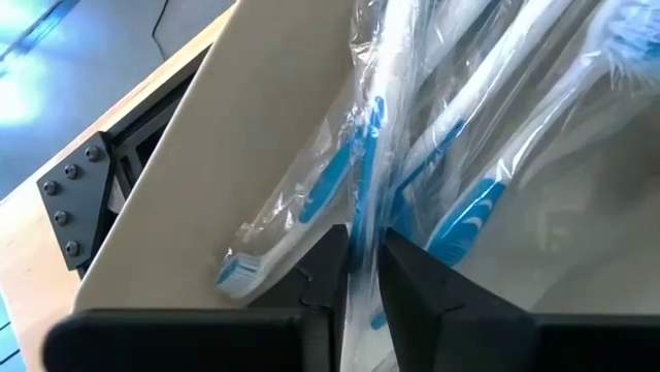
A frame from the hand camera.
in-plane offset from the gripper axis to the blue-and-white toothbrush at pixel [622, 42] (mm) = 84 to the right; 63 up
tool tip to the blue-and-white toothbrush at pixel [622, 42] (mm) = 107
